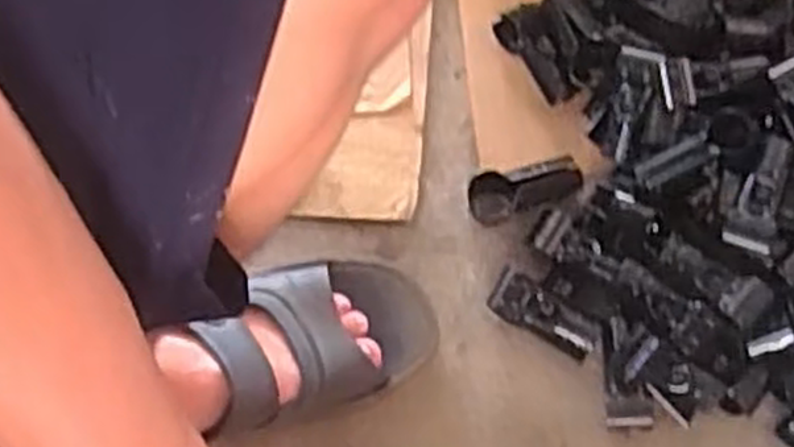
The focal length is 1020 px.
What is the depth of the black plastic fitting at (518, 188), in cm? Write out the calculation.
Edges: (467, 203), (583, 185)
True size ≈ 8.5 cm
Apparent size = √((583 − 467)² + (203 − 185)²) = 117 px
Distance from the camera = focal length × true size / apparent size = 1020 × 8.5 / 117 = 74.1 cm
